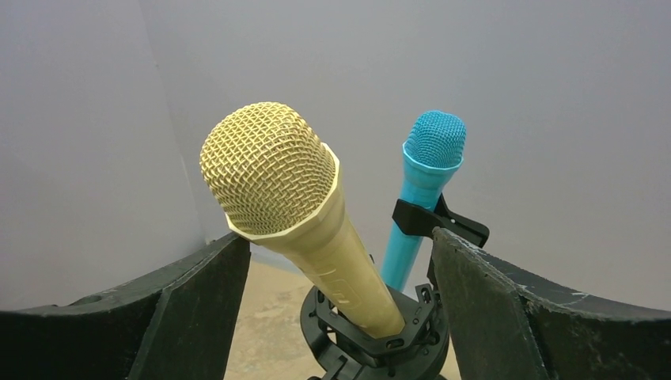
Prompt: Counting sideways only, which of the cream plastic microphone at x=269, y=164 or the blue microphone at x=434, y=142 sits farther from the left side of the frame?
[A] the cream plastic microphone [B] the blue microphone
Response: B

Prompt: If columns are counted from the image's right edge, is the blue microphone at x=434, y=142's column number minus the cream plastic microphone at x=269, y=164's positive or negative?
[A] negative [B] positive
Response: A

